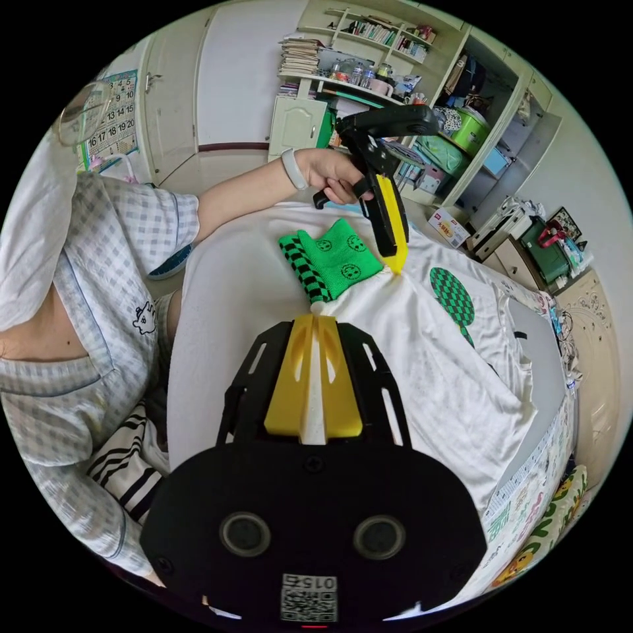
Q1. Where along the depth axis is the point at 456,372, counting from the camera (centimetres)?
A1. 26.3 centimetres

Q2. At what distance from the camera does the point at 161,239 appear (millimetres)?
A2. 223 millimetres

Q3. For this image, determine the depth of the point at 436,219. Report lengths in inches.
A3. 69.1 inches

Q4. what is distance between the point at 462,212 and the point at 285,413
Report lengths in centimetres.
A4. 342.6 centimetres

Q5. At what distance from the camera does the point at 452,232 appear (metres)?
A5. 1.684 metres

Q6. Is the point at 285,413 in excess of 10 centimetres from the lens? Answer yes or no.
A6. No

